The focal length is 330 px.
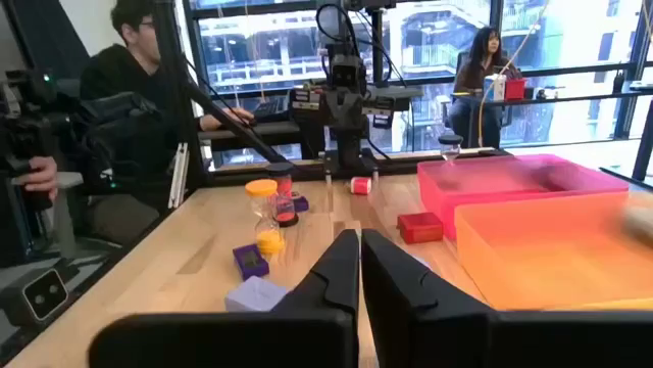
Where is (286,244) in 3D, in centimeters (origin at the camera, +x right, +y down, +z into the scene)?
(-6.5, 8.6, 46.8)

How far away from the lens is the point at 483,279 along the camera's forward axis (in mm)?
348

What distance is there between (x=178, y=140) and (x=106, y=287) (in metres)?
0.40

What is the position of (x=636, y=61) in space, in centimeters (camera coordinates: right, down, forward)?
(211.5, -84.8, 227.7)

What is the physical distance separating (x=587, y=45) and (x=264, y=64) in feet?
7.41

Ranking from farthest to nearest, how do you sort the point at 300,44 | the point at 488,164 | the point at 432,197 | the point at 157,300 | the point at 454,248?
the point at 300,44
the point at 488,164
the point at 432,197
the point at 454,248
the point at 157,300

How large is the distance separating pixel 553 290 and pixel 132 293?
47.0cm

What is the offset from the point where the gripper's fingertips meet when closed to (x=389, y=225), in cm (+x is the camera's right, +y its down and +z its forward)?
(7.6, 4.5, 39.5)

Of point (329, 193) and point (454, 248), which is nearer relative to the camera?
point (454, 248)

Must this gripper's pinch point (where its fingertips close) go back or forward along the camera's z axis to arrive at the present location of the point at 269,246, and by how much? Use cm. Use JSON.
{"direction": "forward", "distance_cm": 34.9}

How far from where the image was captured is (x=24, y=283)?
0.34 m

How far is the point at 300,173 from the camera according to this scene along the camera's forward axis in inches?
28.32

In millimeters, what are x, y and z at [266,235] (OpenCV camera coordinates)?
(-92, 72, 463)

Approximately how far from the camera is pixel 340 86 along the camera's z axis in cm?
54.4

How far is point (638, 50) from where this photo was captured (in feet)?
7.40

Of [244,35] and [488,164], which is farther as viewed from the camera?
[244,35]

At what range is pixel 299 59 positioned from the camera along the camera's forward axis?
2.15 metres

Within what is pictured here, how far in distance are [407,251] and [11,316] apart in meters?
0.44

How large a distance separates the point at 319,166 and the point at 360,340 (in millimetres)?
480

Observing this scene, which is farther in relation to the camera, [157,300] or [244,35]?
[244,35]

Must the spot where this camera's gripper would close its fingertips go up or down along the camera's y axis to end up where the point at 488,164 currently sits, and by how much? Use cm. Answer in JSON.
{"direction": "up", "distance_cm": 5.6}

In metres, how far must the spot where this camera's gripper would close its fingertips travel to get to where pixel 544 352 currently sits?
0.07

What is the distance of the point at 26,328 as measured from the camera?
1.099 ft

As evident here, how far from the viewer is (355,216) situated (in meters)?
0.54

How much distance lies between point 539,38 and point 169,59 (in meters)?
2.58

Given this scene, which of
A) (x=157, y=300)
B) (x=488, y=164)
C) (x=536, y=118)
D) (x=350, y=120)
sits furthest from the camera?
(x=536, y=118)

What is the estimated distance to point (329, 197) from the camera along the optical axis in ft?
2.02
